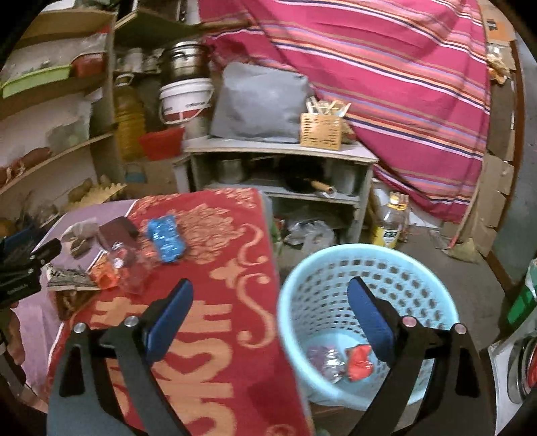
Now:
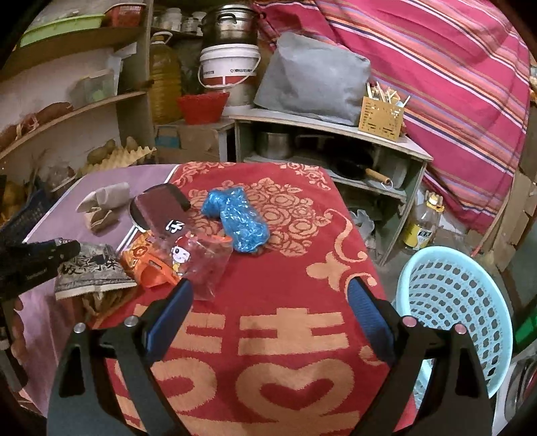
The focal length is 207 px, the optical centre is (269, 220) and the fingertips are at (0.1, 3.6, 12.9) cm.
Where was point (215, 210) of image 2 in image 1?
[153, 234]
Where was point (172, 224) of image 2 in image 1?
[116, 244]
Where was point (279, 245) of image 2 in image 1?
[196, 256]
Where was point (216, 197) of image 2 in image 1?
[152, 224]
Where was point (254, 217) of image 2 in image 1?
[175, 236]
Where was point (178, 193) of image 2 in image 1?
[128, 223]
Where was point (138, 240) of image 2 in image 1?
[101, 259]
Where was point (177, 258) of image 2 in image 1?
[116, 265]
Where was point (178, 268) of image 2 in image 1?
[117, 273]
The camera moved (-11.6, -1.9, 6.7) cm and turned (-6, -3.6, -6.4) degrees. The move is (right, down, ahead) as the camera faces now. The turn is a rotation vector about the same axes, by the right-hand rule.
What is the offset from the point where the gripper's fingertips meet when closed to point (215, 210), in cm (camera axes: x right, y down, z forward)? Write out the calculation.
Same point in image 1: (153, 234)
Lens distortion: too large to triangulate
Estimated depth ≈ 28.1 cm
Right of the camera = (x - centre x) * depth / focal length = (215 - 269) * 28.1 / 207 = -7.3 cm
Down from the camera = (y - centre y) * depth / focal length = (210 - 220) * 28.1 / 207 = -1.4 cm
Offset = (right, down, depth) - fingertips = (-7.3, -1.4, 28.1) - (0.1, 3.6, 12.9) = (-7.4, -5.0, 15.2) cm
If I closed now, would that point be between the fingertips? no
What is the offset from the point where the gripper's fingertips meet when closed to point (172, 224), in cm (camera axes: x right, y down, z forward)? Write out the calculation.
Same point in image 1: (116, 244)
Lens distortion: too large to triangulate
Estimated depth ≈ 19.3 cm
Right of the camera ≈ -9.8 cm
Down from the camera ≈ 0.4 cm
Offset = (right, down, depth) - fingertips = (-9.8, 0.4, 19.3) - (0.1, 3.6, 12.9) = (-9.9, -3.2, 6.4) cm
If I closed now, would that point be between the fingertips? no
